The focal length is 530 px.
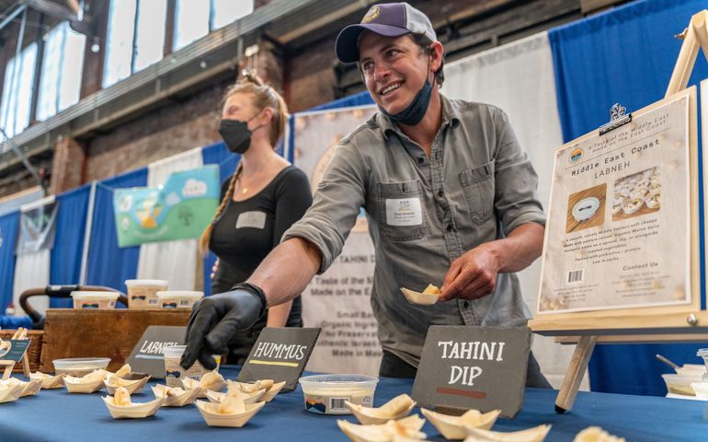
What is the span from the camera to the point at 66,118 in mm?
9367

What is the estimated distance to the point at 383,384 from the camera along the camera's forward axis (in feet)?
3.97

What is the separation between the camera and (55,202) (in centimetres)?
697

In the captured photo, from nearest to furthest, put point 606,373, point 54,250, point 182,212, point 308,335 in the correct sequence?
point 308,335 < point 606,373 < point 182,212 < point 54,250

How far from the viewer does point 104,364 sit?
4.10 ft

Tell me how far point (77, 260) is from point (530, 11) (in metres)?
5.74

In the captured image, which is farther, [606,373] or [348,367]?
[348,367]

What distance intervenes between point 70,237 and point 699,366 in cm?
689

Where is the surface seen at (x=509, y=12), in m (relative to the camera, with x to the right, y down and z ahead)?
(1.43, -1.91, 4.89)

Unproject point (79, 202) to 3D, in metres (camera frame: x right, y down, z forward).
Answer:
(-3.37, -0.23, 6.54)

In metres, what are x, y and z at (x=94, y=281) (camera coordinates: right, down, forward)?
(-3.02, 0.70, 6.19)

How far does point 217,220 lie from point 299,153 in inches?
73.0

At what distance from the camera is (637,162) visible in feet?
2.61

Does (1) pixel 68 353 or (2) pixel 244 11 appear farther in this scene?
(2) pixel 244 11

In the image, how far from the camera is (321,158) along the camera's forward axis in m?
3.64

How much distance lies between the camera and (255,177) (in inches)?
79.2

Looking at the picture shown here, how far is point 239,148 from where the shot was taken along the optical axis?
84.7 inches

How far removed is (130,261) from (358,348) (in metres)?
3.38

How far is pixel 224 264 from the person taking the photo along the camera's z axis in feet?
6.09

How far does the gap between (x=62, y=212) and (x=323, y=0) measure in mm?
4224

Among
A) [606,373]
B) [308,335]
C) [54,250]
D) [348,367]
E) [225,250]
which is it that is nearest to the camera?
[308,335]

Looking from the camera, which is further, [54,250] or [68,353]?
[54,250]

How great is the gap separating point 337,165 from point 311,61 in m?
5.36
